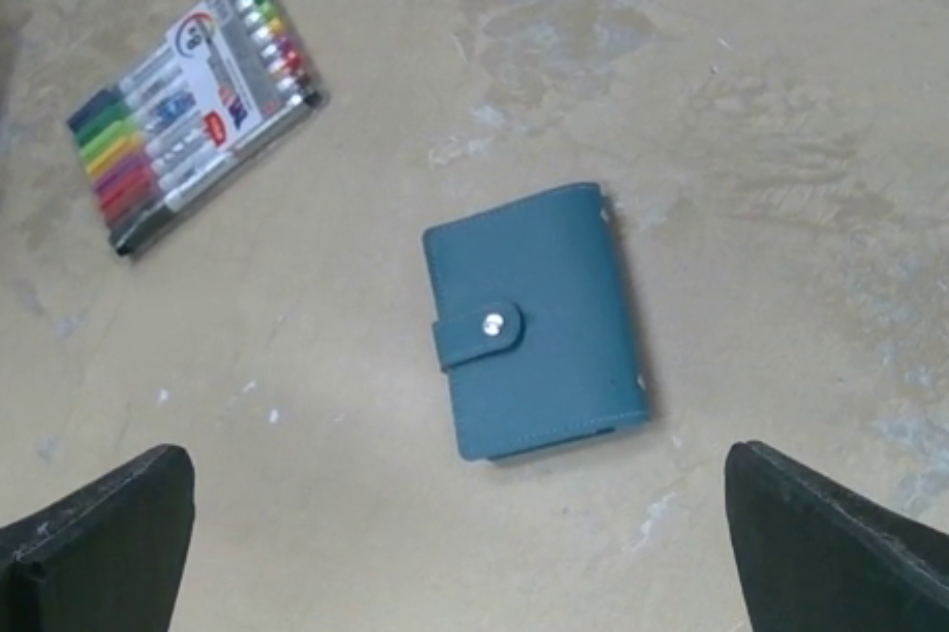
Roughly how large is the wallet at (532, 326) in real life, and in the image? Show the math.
True size ~ 10.3 cm
Edges: (504, 206), (559, 442)
Apparent size = sqrt((559 - 504)**2 + (442 - 206)**2) = 242 px
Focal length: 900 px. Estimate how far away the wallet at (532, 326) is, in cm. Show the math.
Depth = focal length * true size / apparent size = 900 * 10.3 / 242 = 38.3 cm
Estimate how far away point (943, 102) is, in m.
0.335
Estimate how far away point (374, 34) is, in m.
0.450
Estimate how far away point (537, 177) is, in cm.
39.9
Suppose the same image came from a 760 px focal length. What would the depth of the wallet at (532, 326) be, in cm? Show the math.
Depth = focal length * true size / apparent size = 760 * 10.3 / 242 = 32.3 cm
